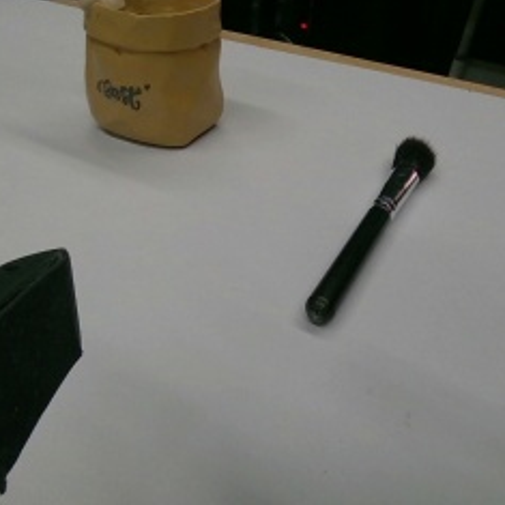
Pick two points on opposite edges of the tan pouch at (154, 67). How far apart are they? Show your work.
True size ≈ 7.8 cm
Opposite edges: (84, 69), (217, 66)
Apparent size = √((217 - 84)² + (69 - 66)²) = 133 px
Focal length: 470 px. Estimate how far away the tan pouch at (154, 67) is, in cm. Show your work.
Distance = focal length × true size / apparent size = 470 × 7.8 / 133 = 27.6 cm
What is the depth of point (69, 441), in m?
0.14
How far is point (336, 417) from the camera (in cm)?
14.7
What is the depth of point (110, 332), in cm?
17.2
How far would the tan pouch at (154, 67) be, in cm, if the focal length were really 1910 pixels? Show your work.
Distance = focal length × true size / apparent size = 1910 × 7.8 / 133 = 112.0 cm
